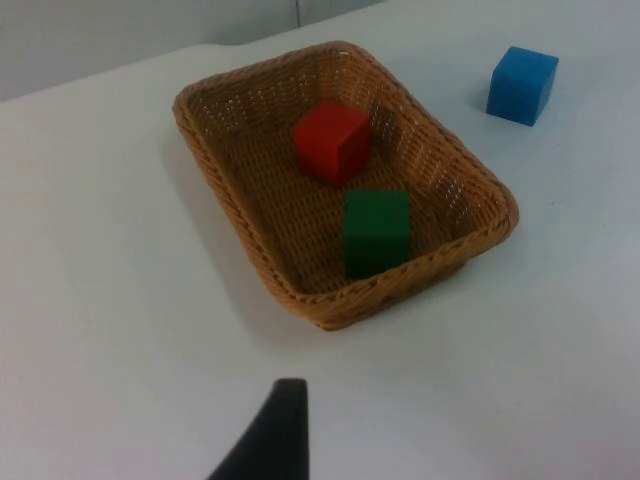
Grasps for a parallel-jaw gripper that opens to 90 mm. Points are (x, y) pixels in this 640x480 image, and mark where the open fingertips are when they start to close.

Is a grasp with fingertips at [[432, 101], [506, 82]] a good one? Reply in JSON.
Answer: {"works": false, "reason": "finger_hits_object"}

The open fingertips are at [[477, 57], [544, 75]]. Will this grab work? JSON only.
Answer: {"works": false, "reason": "slips"}

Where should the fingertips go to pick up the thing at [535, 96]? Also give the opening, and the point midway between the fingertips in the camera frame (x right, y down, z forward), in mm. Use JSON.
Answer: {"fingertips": [[486, 81], [556, 102]], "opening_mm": 72, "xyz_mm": [195, -159, 614]}

